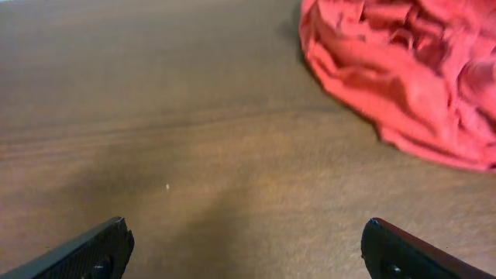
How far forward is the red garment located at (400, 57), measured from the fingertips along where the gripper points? About 7.2 in
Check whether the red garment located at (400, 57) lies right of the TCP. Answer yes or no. Yes
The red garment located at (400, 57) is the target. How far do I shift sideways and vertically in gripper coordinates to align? 5.8 in to the right, then 1.7 in up
